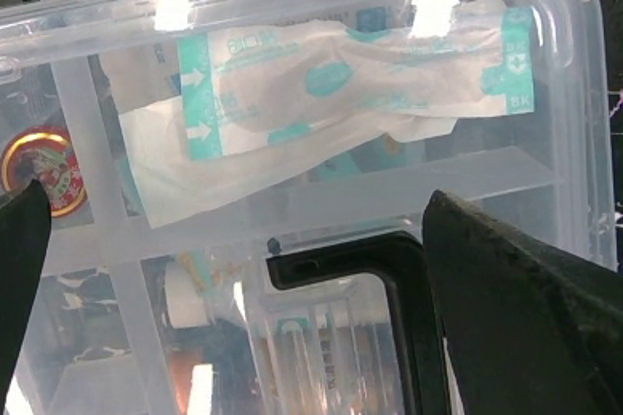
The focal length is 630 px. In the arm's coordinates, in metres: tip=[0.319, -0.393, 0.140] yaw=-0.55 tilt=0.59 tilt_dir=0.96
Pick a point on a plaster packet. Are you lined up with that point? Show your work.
Plaster packet: pixel (348, 80)
Going straight down, the gripper lands at: (230, 185)
Offset right in the picture ~ 0.029 m
Offset up in the picture ~ 0.027 m
Picture right, in the arm's axes = (cos(yaw), sin(yaw)) = (cos(-0.55), sin(-0.55)) = (0.853, -0.523)
Picture up, in the arm's axes = (-sin(yaw), cos(yaw)) = (0.523, 0.853)
Move = offset right * picture right + offset up * picture up = 0.029 * (0.853, -0.523) + 0.027 * (0.523, 0.853) = (0.039, 0.008) m
Goal = tip + move = (0.319, -0.393) + (0.039, 0.008) = (0.358, -0.385) m
Length of the move = sqrt(0.039**2 + 0.008**2) = 0.040 m
Lined up (within 0.02 m)? 0.040 >= 0.02, so no
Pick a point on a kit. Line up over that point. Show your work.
Kit: pixel (540, 8)
Going straight down, the gripper lands at: (230, 185)
Offset right in the picture ~ 0.072 m
Offset up in the picture ~ 0.045 m
Picture right, in the arm's axes = (cos(yaw), sin(yaw)) = (cos(-0.55), sin(-0.55)) = (0.853, -0.523)
Picture up, in the arm's axes = (-sin(yaw), cos(yaw)) = (0.523, 0.853)
Move = offset right * picture right + offset up * picture up = 0.072 * (0.853, -0.523) + 0.045 * (0.523, 0.853) = (0.085, 0.001) m
Goal = tip + move = (0.319, -0.393) + (0.085, 0.001) = (0.404, -0.392) m
Length of the move = sqrt(0.085**2 + 0.001**2) = 0.085 m
Lined up before moving (within 0.02 m)? 0.085 >= 0.02, so no
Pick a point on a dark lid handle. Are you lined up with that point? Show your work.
Dark lid handle: pixel (420, 375)
Going straight down, the gripper lands at: (230, 185)
Offset right in the picture ~ 0.048 m
Offset up in the picture ~ -0.048 m
Picture right, in the arm's axes = (cos(yaw), sin(yaw)) = (cos(-0.55), sin(-0.55)) = (0.853, -0.523)
Picture up, in the arm's axes = (-sin(yaw), cos(yaw)) = (0.523, 0.853)
Move = offset right * picture right + offset up * picture up = 0.048 * (0.853, -0.523) + (-0.048) * (0.523, 0.853) = (0.016, -0.066) m
Goal = tip + move = (0.319, -0.393) + (0.016, -0.066) = (0.335, -0.459) m
Length of the move = sqrt(0.016**2 + (-0.066)**2) = 0.068 m
Lined up (within 0.02 m)? 0.068 >= 0.02, so no
